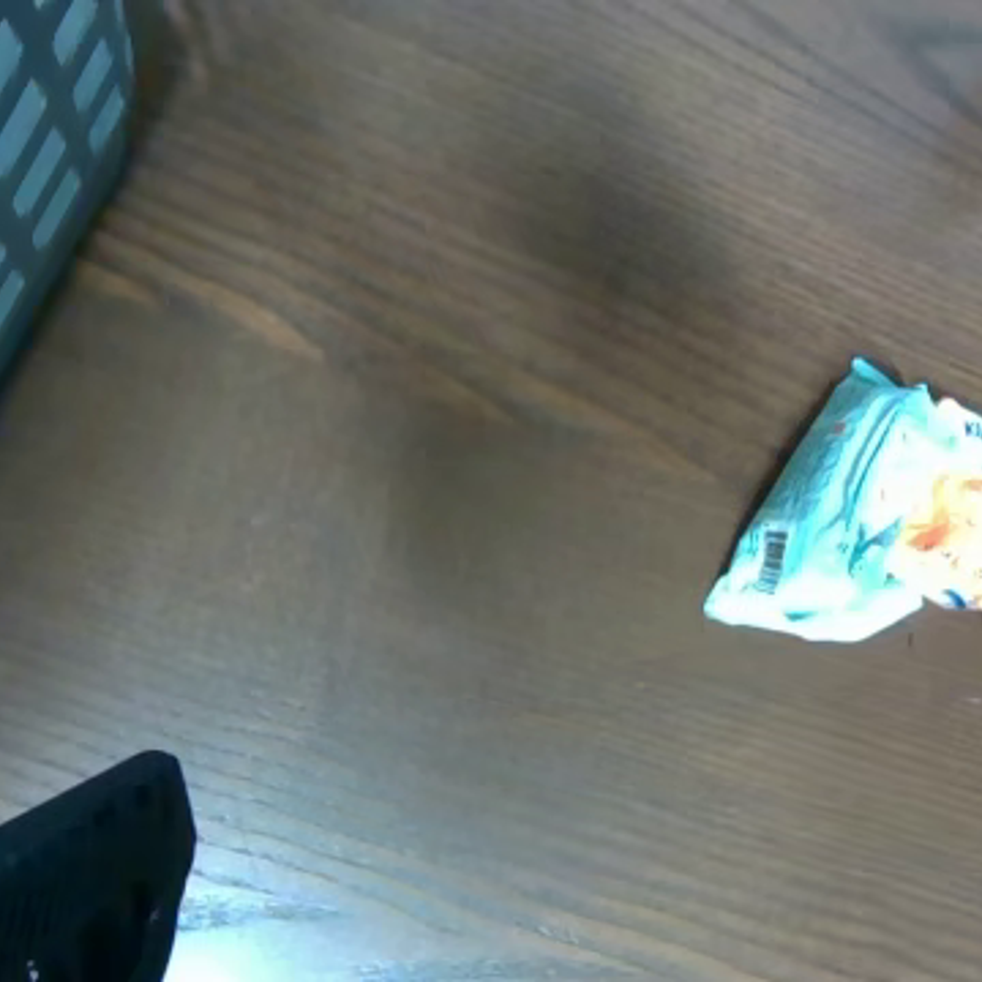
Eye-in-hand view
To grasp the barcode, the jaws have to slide right.
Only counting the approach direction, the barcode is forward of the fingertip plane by 21.6 centimeters.
